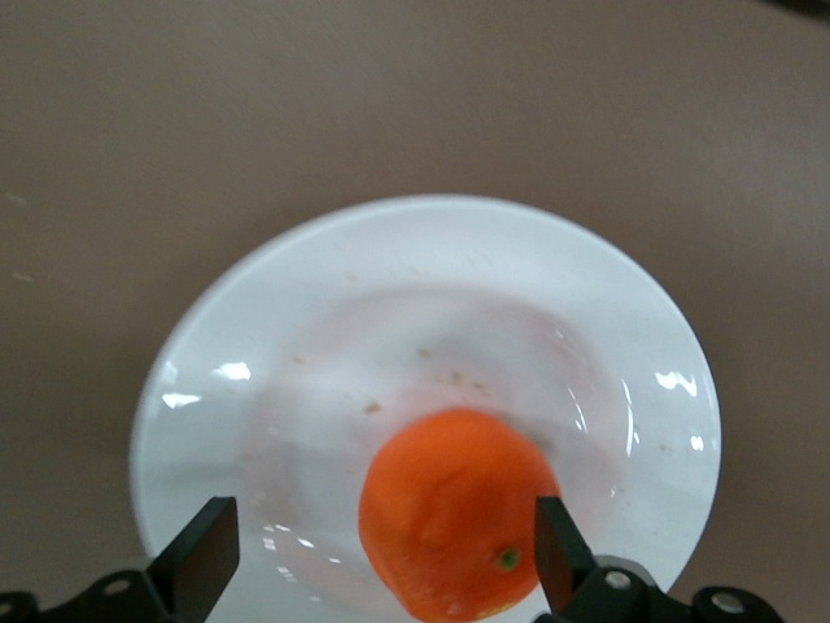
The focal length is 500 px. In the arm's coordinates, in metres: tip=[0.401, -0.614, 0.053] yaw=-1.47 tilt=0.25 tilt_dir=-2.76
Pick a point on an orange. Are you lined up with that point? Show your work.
Orange: pixel (454, 486)
Spot straight below the gripper: (387, 488)
Gap right in the image ~ 0.022 m
Gap up in the image ~ 0.004 m
Image right, in the arm's axes = (cos(yaw), sin(yaw)) = (cos(-1.47), sin(-1.47)) = (0.101, -0.995)
Image up, in the arm's axes = (-sin(yaw), cos(yaw)) = (0.995, 0.101)
Move = gap right * image right + gap up * image up = 0.022 * (0.101, -0.995) + 0.004 * (0.995, 0.101) = (0.006, -0.021) m
New position = tip + move = (0.401, -0.614) + (0.006, -0.021) = (0.407, -0.635) m
Length of the move = sqrt(0.006**2 + (-0.021)**2) = 0.022 m
Lined up (within 0.02 m)? 0.022 >= 0.02, so no
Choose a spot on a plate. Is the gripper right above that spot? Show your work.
Plate: pixel (391, 312)
Spot straight below the gripper: (387, 488)
Gap right in the image ~ 0.003 m
Gap up in the image ~ 0.052 m
Image right, in the arm's axes = (cos(yaw), sin(yaw)) = (cos(-1.47), sin(-1.47)) = (0.101, -0.995)
Image up, in the arm's axes = (-sin(yaw), cos(yaw)) = (0.995, 0.101)
Move = gap right * image right + gap up * image up = 0.003 * (0.101, -0.995) + 0.052 * (0.995, 0.101) = (0.052, 0.002) m
New position = tip + move = (0.401, -0.614) + (0.052, 0.002) = (0.453, -0.612) m
Length of the move = sqrt(0.052**2 + 0.002**2) = 0.052 m
Lined up (within 0.02 m)? 0.052 >= 0.02, so no
